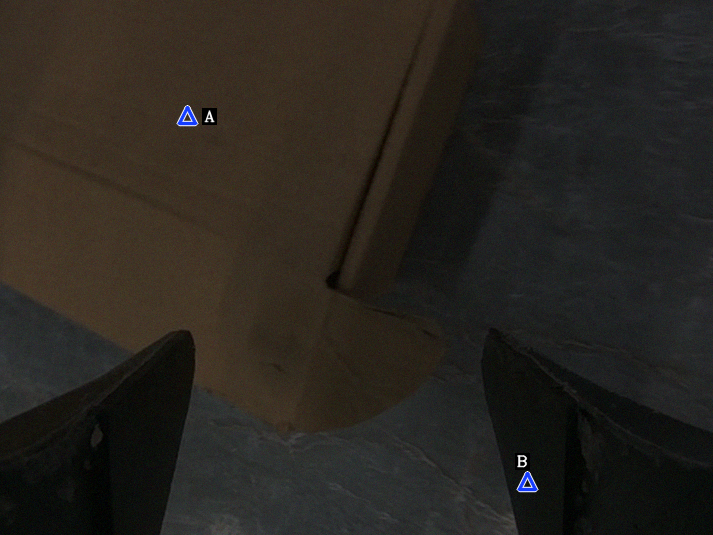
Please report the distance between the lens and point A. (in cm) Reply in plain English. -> Close to 17.3 centimetres.
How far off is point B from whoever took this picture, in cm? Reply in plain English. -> It's 11.6 centimetres away.
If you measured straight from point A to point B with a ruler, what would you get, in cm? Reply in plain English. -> I get 13.7 centimetres.
